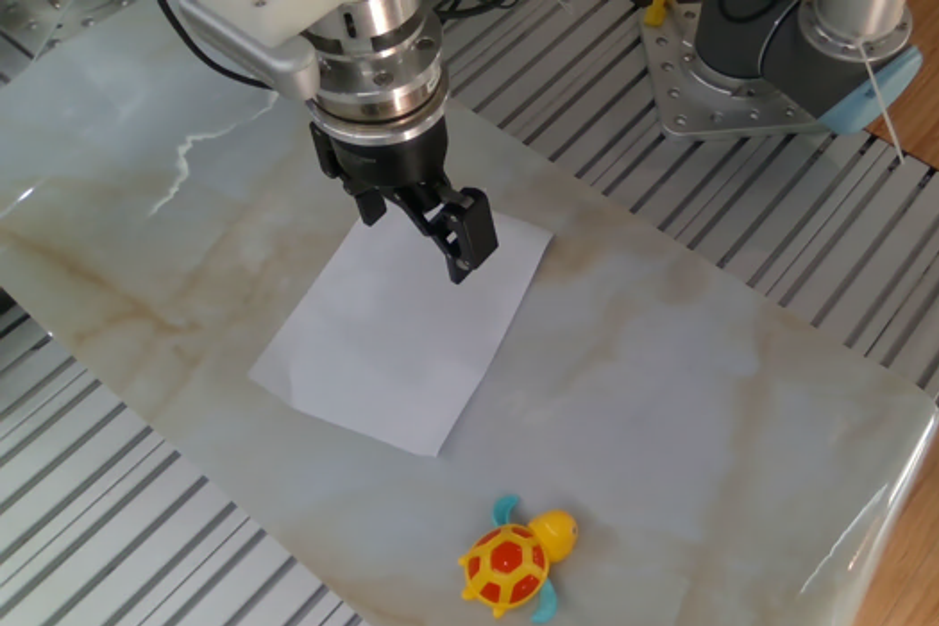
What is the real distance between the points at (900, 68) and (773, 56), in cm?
13.6
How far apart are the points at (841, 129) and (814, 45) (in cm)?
10.1
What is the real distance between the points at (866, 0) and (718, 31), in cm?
21.5
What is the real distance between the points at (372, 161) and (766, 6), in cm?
56.8
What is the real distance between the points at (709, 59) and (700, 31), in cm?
3.5
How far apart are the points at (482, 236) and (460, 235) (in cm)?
3.1
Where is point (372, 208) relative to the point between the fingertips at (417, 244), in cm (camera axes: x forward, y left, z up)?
0.0, 3.5, 2.8
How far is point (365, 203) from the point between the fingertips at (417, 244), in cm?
5.0
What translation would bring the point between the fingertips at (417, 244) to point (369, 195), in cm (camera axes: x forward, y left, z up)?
-1.3, 3.5, 3.6
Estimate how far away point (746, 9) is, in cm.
91.0
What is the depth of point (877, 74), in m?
0.84
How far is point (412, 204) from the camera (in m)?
0.57
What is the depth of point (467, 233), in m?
0.56
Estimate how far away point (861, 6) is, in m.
0.78
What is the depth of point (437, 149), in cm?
53.5
